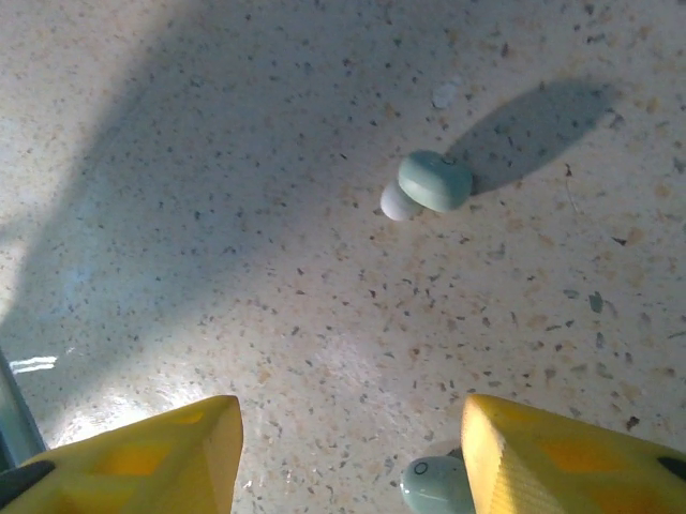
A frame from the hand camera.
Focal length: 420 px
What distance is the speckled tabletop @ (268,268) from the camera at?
Around 16.3 cm.
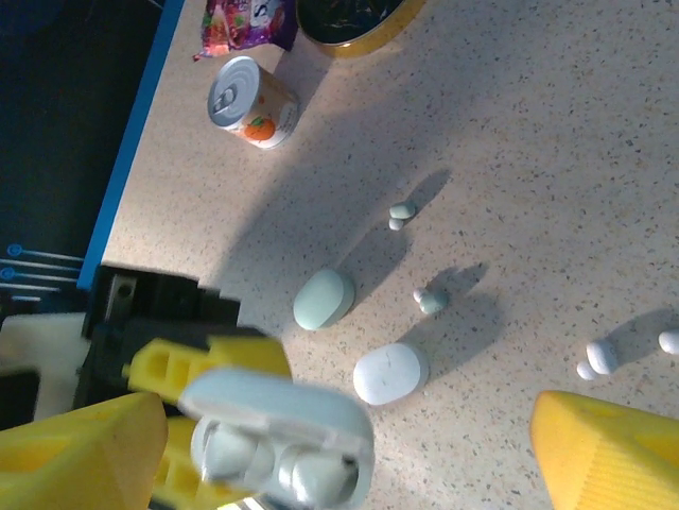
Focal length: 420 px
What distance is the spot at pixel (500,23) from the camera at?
Around 33.4 cm.
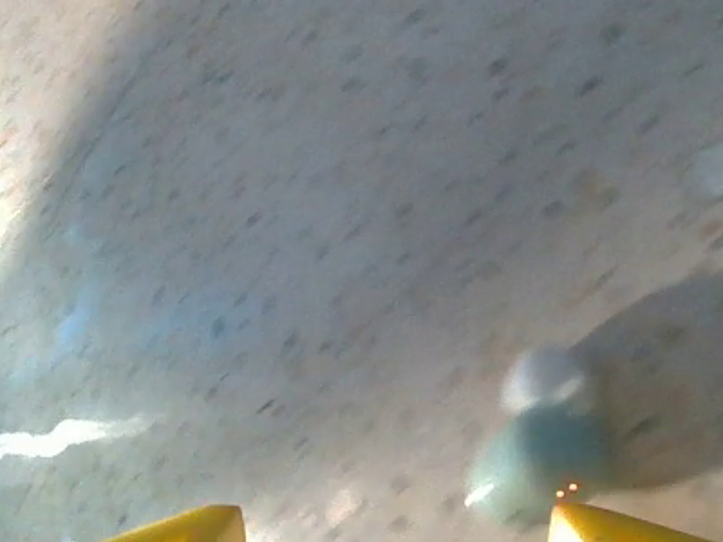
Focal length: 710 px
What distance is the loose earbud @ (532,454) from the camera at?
Around 11.2 cm.
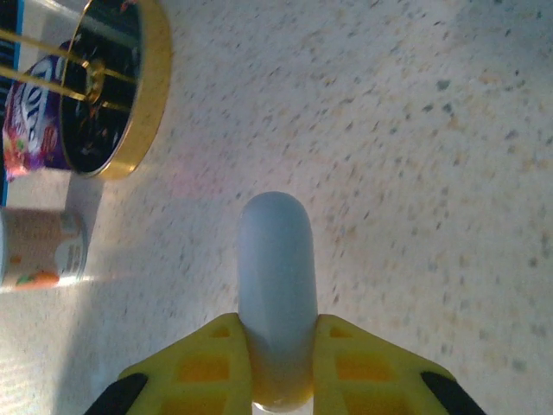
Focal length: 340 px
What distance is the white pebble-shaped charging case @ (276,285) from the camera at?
Around 8.5 cm.
